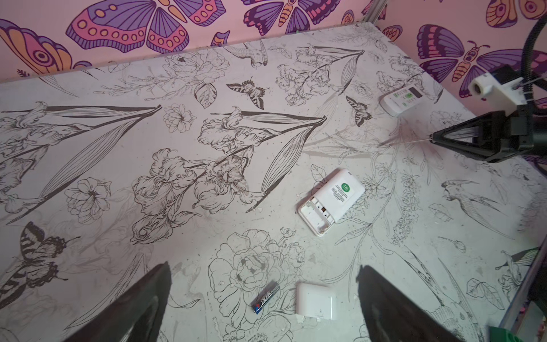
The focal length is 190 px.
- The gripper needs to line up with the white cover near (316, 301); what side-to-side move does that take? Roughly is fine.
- Right by 7 cm.
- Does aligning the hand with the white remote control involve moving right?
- Yep.
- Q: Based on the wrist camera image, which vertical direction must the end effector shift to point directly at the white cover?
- Down.
